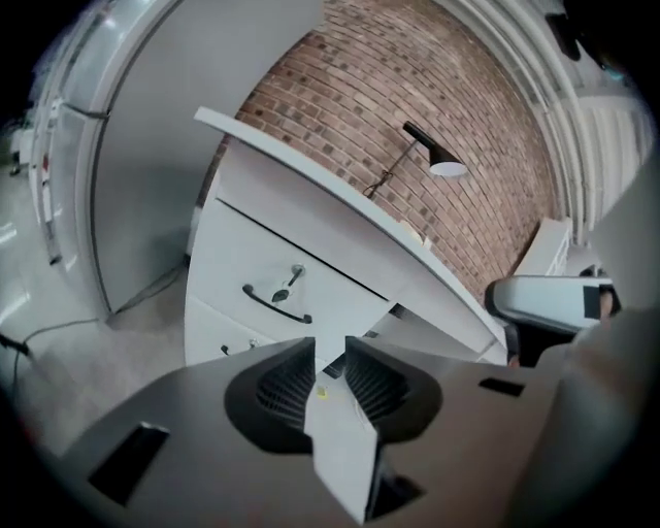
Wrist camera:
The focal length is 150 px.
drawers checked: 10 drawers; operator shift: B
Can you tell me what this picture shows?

A gripper's fisheye view of a white desk or cabinet with drawers, with a black lamp above it against a brick wall.

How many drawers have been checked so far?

10 drawers

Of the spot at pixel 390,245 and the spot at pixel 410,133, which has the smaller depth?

the spot at pixel 390,245

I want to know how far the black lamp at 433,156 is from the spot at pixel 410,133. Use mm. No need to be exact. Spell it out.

one hundred thirty-nine millimetres

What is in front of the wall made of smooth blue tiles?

The wall is brown brick, not blue tile; a lamp is in front of it.

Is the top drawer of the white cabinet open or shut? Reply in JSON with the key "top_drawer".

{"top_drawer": "shut"}

